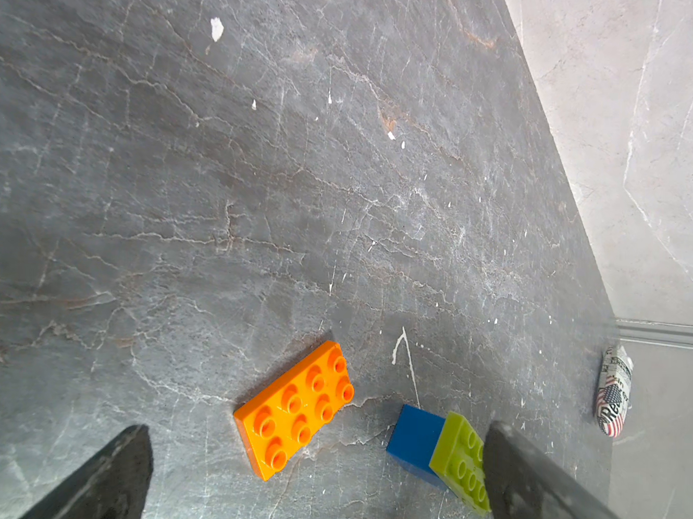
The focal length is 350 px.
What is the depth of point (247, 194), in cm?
16.7
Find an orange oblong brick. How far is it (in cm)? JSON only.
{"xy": [281, 418], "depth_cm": 16.5}
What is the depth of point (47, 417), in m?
0.115
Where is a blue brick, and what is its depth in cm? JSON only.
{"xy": [420, 425], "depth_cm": 22.3}
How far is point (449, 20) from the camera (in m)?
0.300
